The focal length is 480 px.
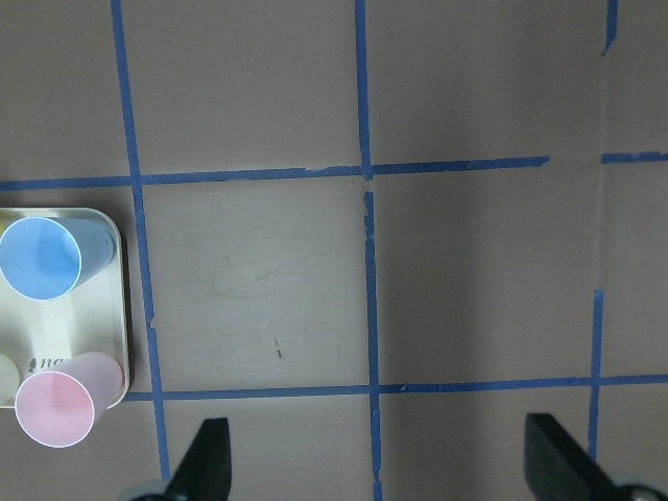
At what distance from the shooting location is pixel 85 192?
0.506m

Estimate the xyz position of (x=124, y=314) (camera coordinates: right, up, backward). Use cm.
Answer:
(-22.7, -6.6, -51.7)

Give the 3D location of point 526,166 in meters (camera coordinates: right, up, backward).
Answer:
(0.193, 0.087, -0.492)

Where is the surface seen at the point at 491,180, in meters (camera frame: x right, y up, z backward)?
(0.158, 0.074, -0.495)

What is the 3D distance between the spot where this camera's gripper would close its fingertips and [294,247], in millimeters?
361

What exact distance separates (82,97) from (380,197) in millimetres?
319

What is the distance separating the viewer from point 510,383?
0.529 meters

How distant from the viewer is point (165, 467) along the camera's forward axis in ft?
1.816

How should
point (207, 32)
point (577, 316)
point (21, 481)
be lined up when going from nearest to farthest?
1. point (207, 32)
2. point (577, 316)
3. point (21, 481)

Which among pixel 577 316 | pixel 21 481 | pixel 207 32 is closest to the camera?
pixel 207 32

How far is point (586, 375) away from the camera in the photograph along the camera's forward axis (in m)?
0.526

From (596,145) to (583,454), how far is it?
17.64 inches

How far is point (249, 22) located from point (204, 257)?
9.50 inches

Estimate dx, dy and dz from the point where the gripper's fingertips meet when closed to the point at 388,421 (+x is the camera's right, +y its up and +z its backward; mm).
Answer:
(45, -130, -379)

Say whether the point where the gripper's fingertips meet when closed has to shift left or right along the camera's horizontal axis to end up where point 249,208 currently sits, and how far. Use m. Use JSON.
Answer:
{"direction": "left", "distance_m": 0.103}

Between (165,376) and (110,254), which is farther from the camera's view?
(165,376)

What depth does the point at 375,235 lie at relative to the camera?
1.662 ft

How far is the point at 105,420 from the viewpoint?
54.5 centimetres

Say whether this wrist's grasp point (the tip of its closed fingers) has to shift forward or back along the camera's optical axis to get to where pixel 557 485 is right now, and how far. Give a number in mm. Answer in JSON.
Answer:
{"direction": "back", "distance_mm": 36}

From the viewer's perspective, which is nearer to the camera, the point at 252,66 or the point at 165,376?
the point at 252,66

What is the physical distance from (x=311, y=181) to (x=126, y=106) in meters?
0.202

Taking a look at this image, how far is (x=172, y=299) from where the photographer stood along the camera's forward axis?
20.57 inches

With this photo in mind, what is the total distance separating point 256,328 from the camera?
0.526 meters

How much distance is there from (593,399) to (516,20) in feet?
1.333

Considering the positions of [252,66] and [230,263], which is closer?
[252,66]

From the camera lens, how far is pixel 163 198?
50.6cm

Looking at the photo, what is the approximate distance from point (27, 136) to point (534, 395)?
0.605 meters
